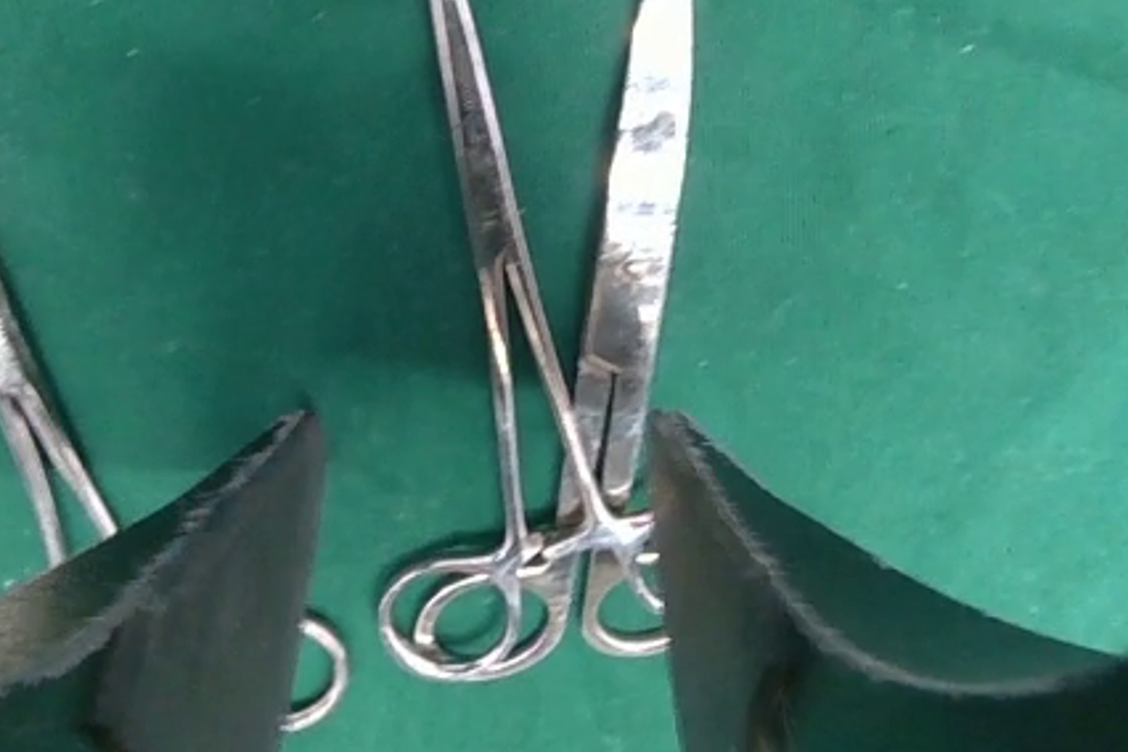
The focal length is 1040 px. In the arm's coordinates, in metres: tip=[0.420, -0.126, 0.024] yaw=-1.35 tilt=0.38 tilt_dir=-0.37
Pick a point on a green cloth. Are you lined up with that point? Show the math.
Green cloth: pixel (1023, 297)
Where the gripper would land: (480, 401)
Error right in the image ≈ 0.091 m
Error up in the image ≈ 0.006 m
Image right, in the arm's axes = (cos(yaw), sin(yaw)) = (cos(-1.35), sin(-1.35)) = (0.219, -0.976)
Image up, in the arm's axes = (-sin(yaw), cos(yaw)) = (0.976, 0.219)
Move = error right × image right + error up × image up = 0.091 × (0.219, -0.976) + 0.006 × (0.976, 0.219) = (0.026, -0.088) m
Goal = tip + move = (0.420, -0.126) + (0.026, -0.088) = (0.446, -0.214) m
Length of the move = √(0.026² + (-0.088)²) = 0.092 m
Lined up (within 0.02 m)? 0.092 ≥ 0.02, so no
